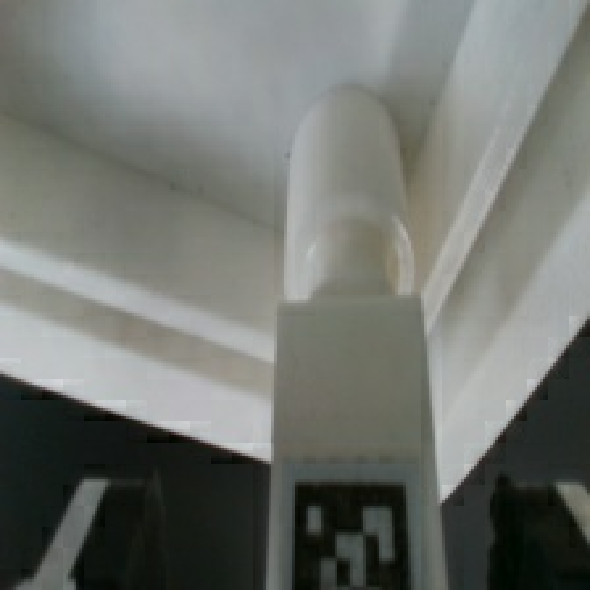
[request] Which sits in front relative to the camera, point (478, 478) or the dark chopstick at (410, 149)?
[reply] Dark chopstick not found.
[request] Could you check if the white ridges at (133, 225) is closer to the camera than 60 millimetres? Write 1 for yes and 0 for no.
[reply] 0
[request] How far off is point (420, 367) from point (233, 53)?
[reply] 68 millimetres.
